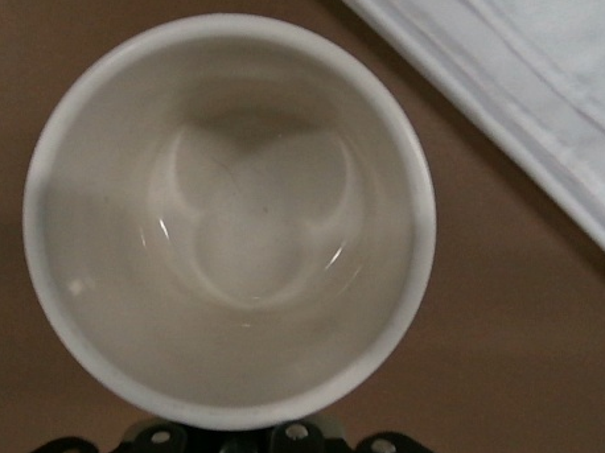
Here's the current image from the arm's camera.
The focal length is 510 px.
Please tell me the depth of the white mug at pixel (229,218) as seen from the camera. 19.4 centimeters
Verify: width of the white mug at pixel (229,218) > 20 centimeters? No
